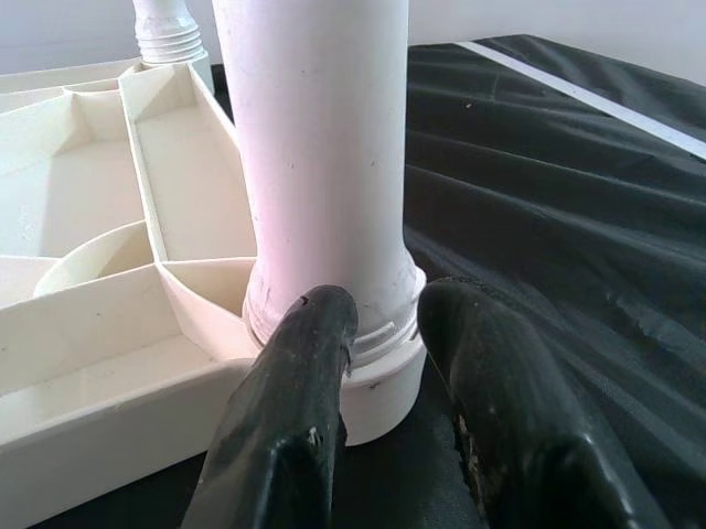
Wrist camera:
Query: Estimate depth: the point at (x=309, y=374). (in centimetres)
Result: 6.5 cm
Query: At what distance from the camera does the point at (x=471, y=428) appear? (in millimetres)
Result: 65 mm
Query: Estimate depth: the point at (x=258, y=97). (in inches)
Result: 3.4 in
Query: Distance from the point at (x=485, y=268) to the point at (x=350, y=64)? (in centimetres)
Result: 15.6 cm
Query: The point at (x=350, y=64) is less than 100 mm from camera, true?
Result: yes
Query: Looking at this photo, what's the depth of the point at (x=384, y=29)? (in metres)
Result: 0.080 m
